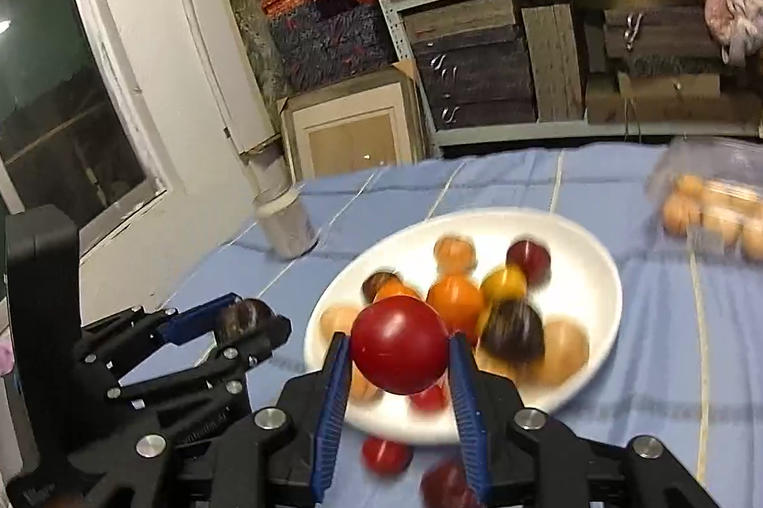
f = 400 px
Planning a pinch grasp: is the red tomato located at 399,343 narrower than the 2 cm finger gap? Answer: no
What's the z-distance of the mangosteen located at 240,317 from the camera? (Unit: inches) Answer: Close to 8.6 in.
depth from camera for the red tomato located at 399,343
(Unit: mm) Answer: That's 114 mm.
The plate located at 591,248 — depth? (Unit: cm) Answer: Around 30.8 cm.
